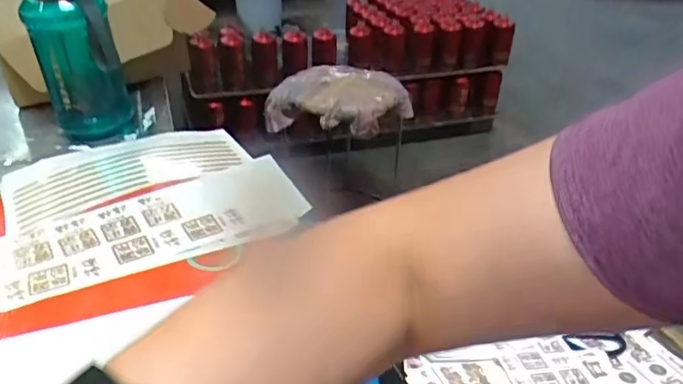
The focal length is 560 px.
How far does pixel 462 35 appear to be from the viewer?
2338 millimetres

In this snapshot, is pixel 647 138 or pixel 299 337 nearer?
pixel 647 138

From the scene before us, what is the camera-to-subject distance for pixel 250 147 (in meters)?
1.90

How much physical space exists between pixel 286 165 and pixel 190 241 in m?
1.57

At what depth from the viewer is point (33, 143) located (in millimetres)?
749

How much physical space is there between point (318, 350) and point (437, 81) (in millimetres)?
2208

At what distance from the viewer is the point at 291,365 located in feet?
0.77

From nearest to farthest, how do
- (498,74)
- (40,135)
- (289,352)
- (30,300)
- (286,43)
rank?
(289,352), (30,300), (40,135), (286,43), (498,74)

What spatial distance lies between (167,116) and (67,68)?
0.13 m

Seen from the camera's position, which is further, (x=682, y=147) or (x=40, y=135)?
(x=40, y=135)

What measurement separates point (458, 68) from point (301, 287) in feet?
7.57

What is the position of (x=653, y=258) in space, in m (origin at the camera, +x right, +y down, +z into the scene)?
(0.108, 0.023, 0.195)

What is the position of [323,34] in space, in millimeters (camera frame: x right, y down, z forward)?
(-56, -500, 1786)

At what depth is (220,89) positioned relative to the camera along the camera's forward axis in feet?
5.92

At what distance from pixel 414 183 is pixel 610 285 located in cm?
263.1

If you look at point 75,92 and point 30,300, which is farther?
point 75,92

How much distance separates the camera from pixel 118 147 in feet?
2.27

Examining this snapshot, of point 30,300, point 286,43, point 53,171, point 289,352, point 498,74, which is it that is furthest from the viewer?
point 498,74

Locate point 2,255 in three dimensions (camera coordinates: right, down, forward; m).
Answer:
(-0.301, 0.056, 0.499)

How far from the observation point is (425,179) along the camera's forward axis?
9.699 ft

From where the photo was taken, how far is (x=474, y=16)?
2.33m

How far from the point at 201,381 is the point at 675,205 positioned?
18.5cm

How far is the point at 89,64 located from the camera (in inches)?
25.91
